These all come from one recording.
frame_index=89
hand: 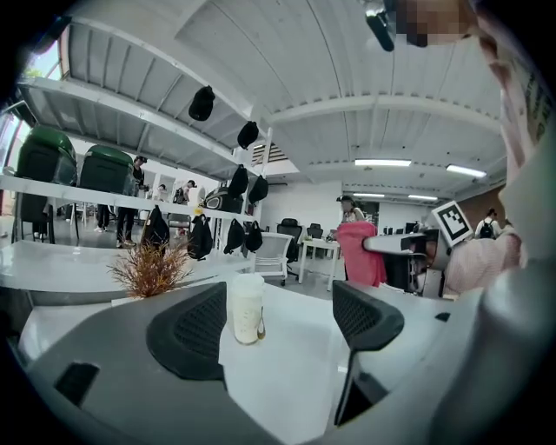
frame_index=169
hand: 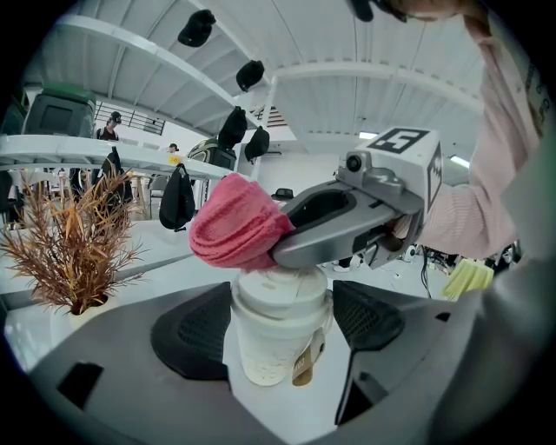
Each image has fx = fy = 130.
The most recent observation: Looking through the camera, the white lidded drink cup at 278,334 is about 5.2 cm away.
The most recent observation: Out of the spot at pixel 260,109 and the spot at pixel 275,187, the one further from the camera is the spot at pixel 275,187.
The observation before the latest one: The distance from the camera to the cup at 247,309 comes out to 25.9 cm.
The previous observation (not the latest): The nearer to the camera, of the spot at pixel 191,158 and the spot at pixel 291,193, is the spot at pixel 191,158.
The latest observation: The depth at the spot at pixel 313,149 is 388.6 cm.
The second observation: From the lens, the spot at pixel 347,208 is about 11.5 cm away.
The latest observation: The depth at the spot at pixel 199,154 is 75.6 cm.
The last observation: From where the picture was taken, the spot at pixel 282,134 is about 340.9 cm away.
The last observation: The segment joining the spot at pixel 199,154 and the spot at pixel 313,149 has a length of 399.9 cm.
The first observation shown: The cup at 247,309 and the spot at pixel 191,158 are 113.3 cm apart.
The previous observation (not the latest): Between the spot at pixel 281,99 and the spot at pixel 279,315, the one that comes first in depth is the spot at pixel 279,315.
